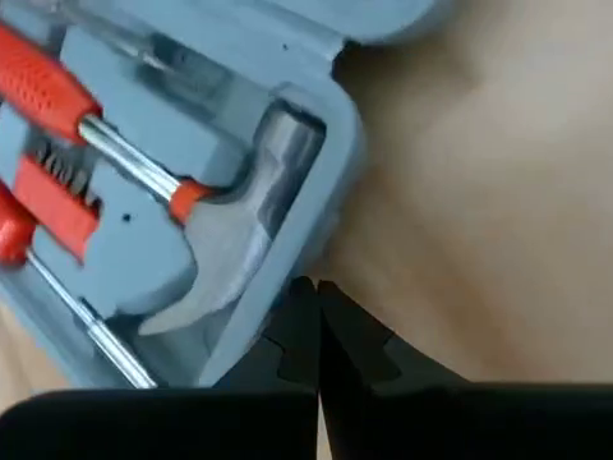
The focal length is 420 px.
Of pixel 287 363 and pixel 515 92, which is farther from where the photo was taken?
pixel 515 92

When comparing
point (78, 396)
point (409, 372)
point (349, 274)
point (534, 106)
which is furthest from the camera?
point (349, 274)

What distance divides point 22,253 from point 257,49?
0.397 feet

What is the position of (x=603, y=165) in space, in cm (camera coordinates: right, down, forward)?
(6.0, -1.3, 8.8)

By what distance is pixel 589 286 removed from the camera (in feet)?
0.297

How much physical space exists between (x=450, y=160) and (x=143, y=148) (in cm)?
8.2

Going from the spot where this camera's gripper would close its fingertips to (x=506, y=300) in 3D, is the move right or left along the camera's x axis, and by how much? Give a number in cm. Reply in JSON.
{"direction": "right", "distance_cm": 4.2}

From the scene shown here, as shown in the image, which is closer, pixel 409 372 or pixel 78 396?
pixel 78 396

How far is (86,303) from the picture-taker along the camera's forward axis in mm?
135

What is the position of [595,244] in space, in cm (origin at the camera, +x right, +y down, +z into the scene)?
(6.0, 0.3, 8.9)

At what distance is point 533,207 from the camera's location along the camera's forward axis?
0.309 ft

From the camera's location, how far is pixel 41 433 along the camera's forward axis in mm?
35

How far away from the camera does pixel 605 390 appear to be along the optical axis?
0.126 ft

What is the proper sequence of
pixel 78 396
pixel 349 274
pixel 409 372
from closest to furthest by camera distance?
pixel 78 396
pixel 409 372
pixel 349 274

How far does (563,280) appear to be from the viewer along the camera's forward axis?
9.2cm

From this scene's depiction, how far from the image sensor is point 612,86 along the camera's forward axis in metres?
0.086

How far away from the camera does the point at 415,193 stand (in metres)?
0.105

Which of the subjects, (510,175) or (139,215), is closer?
(510,175)

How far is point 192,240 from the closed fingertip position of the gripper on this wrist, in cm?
3.8

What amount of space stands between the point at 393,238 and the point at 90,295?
9.9 centimetres

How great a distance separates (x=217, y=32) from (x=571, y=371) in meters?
0.114

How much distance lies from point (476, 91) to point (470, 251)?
0.037 metres

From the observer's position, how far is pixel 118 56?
0.400 feet

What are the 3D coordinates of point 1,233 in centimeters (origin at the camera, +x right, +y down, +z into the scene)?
(-11.4, 0.1, 14.8)

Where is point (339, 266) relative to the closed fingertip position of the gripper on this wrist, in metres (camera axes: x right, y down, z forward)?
(0.005, -0.009, 0.006)

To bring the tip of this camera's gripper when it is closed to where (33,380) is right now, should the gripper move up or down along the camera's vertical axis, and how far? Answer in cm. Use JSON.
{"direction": "down", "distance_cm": 5.0}

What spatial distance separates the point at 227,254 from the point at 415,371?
2.27 inches
